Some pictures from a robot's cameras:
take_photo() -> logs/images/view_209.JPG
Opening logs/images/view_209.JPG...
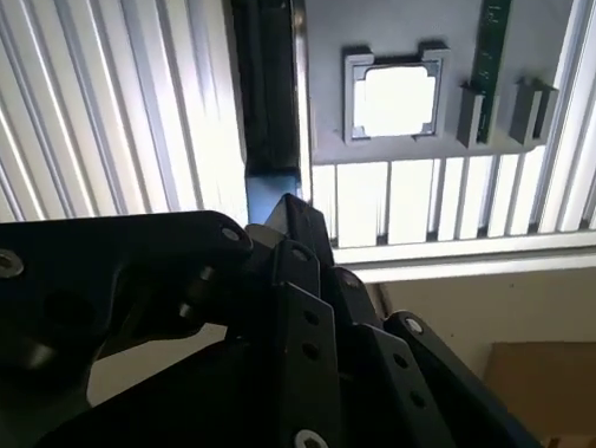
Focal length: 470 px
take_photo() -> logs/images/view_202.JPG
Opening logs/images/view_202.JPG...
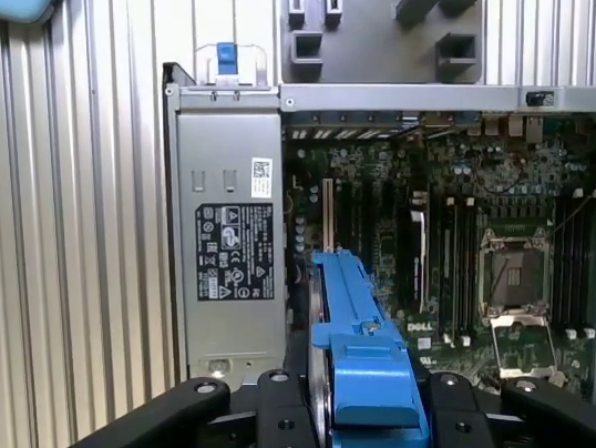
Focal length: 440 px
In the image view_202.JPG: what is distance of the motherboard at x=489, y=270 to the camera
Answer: about 0.441 m
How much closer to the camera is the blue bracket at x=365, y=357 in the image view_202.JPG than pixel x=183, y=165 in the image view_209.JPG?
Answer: 0.220 m
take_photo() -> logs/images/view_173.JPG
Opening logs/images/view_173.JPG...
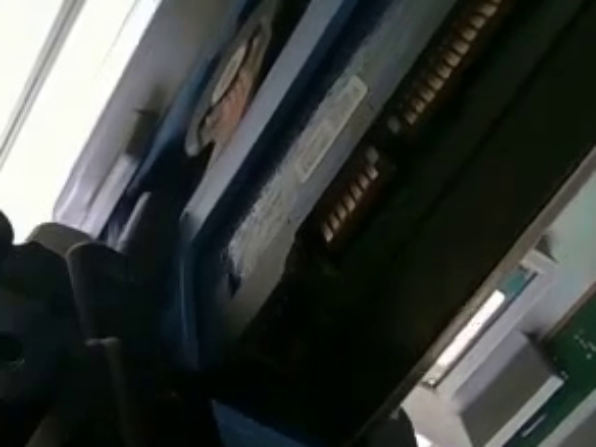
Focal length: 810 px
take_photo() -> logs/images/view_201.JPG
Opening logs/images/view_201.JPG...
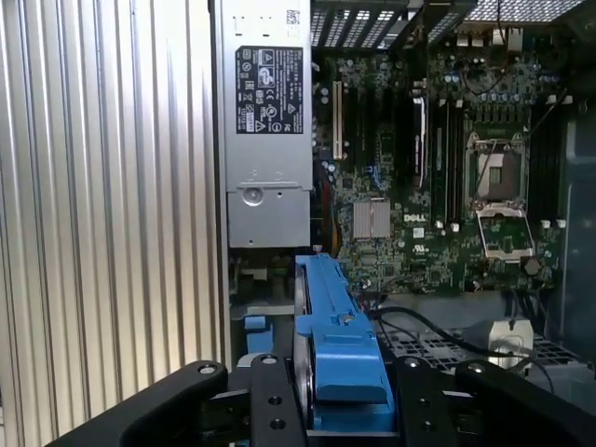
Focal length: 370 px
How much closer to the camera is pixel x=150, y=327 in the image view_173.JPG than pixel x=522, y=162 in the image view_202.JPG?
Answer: 0.322 m
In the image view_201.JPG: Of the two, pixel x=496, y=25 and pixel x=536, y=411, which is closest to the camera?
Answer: pixel x=536, y=411
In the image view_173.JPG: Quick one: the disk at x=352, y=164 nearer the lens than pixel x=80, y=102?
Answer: yep
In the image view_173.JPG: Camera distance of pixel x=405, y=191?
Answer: about 0.096 m
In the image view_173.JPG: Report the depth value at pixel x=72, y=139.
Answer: about 0.236 m
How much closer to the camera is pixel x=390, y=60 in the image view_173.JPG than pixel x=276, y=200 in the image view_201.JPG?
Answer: 0.178 m
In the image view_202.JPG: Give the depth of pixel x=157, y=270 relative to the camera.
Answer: about 0.452 m
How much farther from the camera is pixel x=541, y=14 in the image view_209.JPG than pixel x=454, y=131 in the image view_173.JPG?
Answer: 0.192 m
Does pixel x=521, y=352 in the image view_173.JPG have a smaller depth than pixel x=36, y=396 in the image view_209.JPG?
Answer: nope
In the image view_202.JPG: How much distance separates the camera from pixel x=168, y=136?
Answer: about 0.276 m
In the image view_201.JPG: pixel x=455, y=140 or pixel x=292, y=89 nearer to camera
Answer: pixel x=292, y=89
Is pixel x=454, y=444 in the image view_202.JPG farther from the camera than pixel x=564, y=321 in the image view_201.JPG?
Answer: nope
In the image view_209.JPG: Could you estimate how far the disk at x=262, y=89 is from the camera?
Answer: about 0.158 m
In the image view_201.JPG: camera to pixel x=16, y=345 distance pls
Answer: about 0.431 m
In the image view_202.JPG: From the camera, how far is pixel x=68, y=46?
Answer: about 0.428 m
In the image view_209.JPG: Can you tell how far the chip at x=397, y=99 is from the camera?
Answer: about 0.294 m
